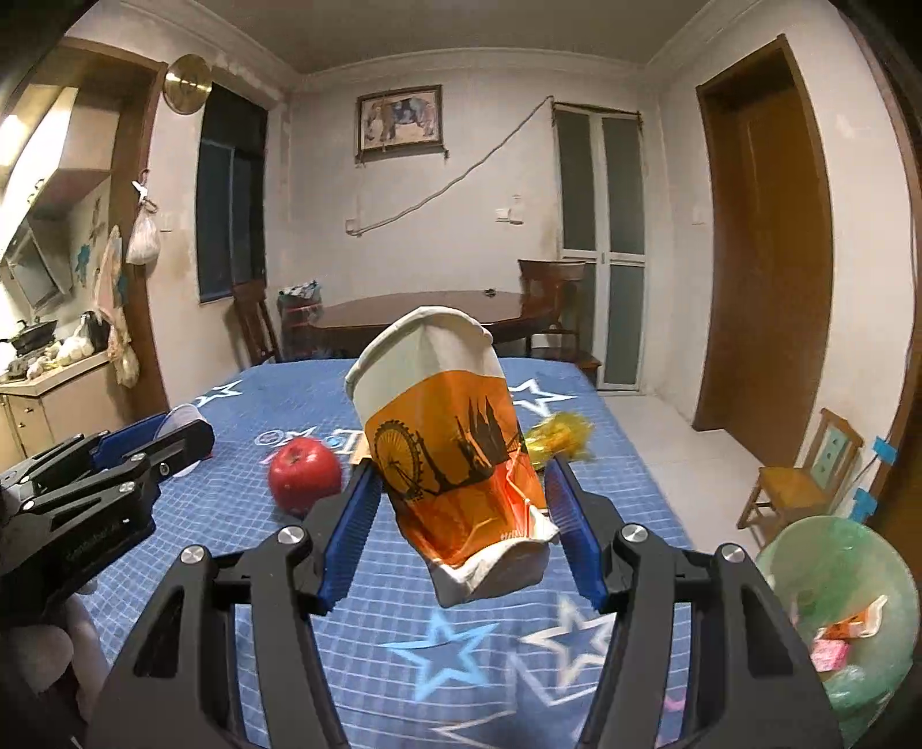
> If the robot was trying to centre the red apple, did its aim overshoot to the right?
yes
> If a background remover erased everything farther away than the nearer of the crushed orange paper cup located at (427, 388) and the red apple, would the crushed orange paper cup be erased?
no
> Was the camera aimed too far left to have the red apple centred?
no
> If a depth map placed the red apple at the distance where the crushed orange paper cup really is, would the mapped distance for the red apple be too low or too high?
too low
